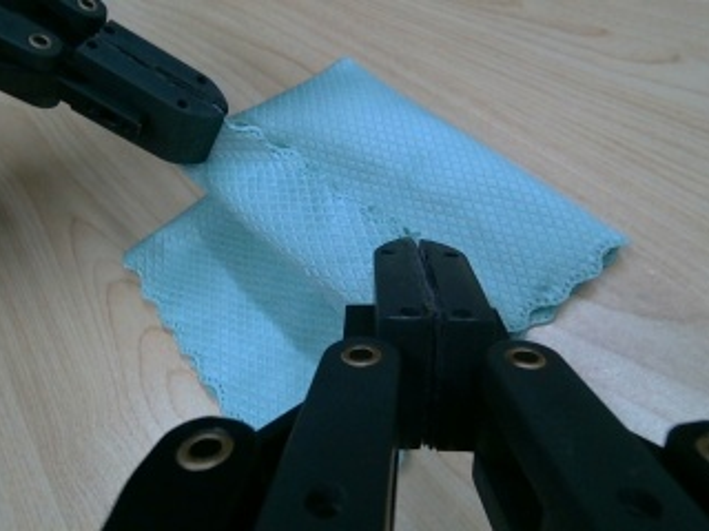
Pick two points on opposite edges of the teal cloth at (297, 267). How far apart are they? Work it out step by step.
True size: about 13.0 cm
Edge pixels: (174, 332), (504, 160)
Size in pixels = sqrt((504 - 174)^2 + (332 - 160)^2) = 372 px
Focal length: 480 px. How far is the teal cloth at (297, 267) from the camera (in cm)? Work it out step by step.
Distance from the camera = focal length * true size / size in pixels = 480 * 13.0 / 372 = 16.8 cm
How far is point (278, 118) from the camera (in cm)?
18.5
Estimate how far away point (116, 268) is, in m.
0.188
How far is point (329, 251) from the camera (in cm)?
12.1
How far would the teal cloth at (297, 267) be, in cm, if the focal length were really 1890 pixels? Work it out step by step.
Distance from the camera = focal length * true size / size in pixels = 1890 * 13.0 / 372 = 66.0 cm
